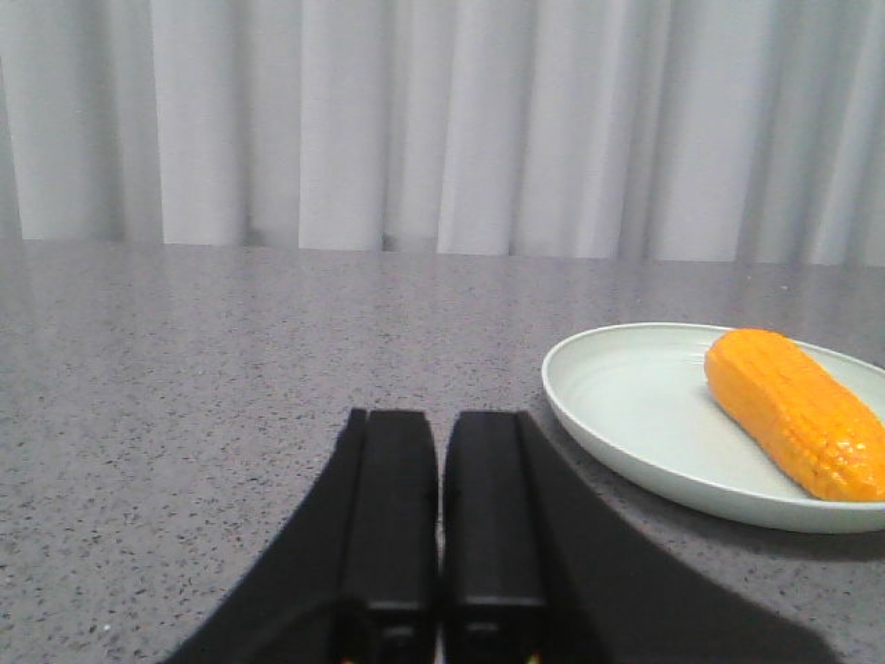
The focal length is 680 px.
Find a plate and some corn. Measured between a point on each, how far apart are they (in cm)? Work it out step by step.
Plate: pixel (625, 386), depth ≈ 39.6 cm
Corn: pixel (809, 422), depth ≈ 30.2 cm
Offset across the image ≈ 5.5 cm
Depth offset = 39.6 - 30.2 = 9.4 cm
Total distance = √(offset across the image² + depth offset²) = √(5.5² + 9.4²) = 10.9 cm
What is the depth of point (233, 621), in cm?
6.5
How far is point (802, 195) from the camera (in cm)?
70.6
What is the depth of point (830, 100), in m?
0.665
